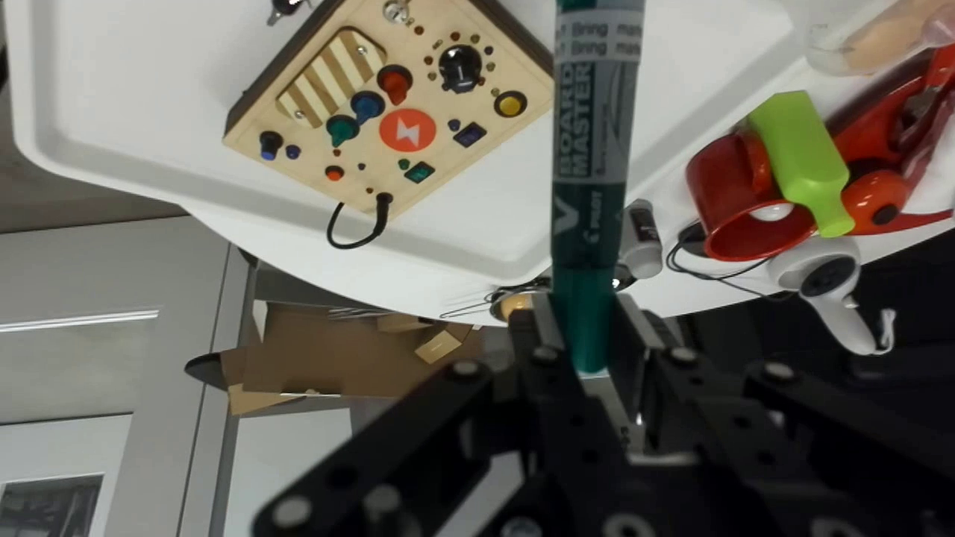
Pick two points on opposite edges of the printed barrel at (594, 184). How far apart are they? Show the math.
Real size ≈ 1.9 cm
Endpoints: (552, 182), (625, 187)
Size in the image = √((625 − 552)² + (187 − 182)²) = 73 px
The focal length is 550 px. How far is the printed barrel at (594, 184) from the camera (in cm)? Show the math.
Depth = focal length × real size ÷ size in the image = 550 × 1.9 ÷ 73 = 14.3 cm
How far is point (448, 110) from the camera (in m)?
0.373
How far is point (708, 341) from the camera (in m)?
1.027
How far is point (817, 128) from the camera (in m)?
0.403
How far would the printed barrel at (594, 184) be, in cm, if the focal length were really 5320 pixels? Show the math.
Depth = focal length × real size ÷ size in the image = 5320 × 1.9 ÷ 73 = 138.5 cm
